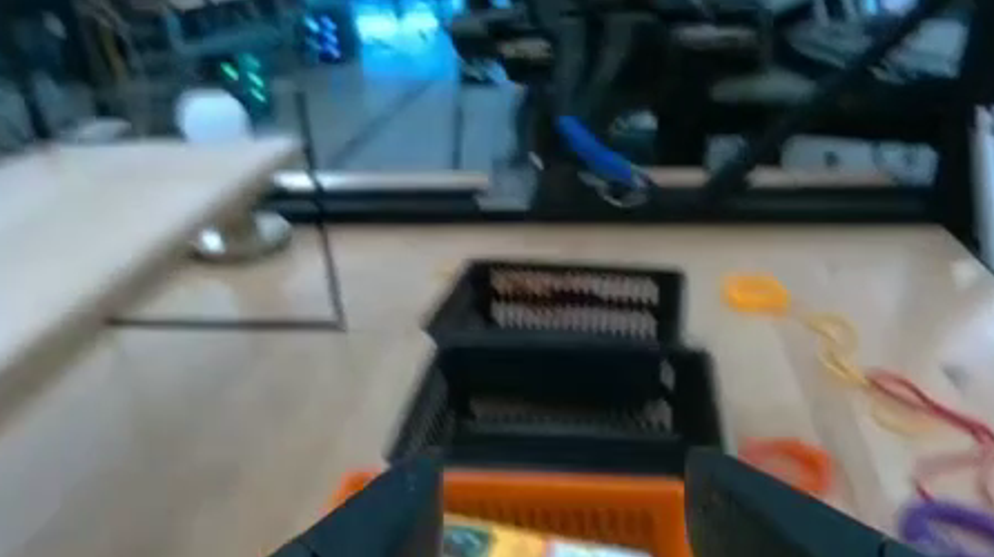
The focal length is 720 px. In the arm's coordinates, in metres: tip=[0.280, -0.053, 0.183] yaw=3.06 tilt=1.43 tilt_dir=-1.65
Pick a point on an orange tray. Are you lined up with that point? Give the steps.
Orange tray: at (614, 509)
Spot straight below the gripper: below the image
Gap right in the image ≈ 0.038 m
Gap up in the image ≈ 0.150 m
Image right, in the arm's axes = (cos(yaw), sin(yaw)) = (cos(3.06), sin(3.06)) = (-0.997, 0.082)
Image up, in the arm's axes = (-sin(yaw), cos(yaw)) = (-0.082, -0.997)
Move = gap right * image right + gap up * image up = 0.038 * (-0.997, 0.082) + 0.150 * (-0.082, -0.997) = (-0.050, -0.146) m
Goal = tip + move = (0.280, -0.053) + (-0.050, -0.146) = (0.230, -0.199) m
Distance to move = sqrt((-0.050)^2 + (-0.146)^2) = 0.154 m
Lined up (within 0.02 m)? 0.154 >= 0.02, so no
